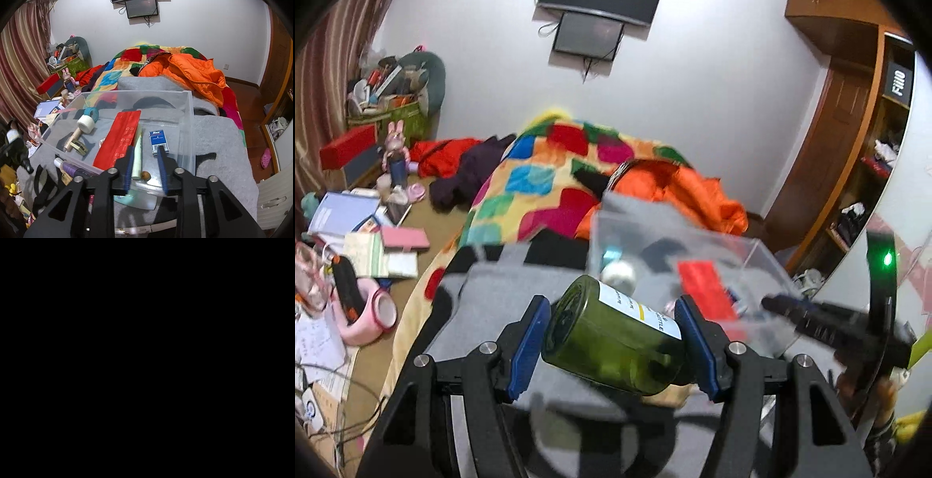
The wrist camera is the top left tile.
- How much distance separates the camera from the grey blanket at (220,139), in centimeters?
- 18.0 cm
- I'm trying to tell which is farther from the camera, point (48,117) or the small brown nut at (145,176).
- point (48,117)
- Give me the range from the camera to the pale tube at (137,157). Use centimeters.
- 16.9 cm
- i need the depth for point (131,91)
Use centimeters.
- 21.0 cm
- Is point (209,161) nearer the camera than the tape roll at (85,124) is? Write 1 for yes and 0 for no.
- 1
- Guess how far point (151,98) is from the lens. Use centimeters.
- 20.9 cm
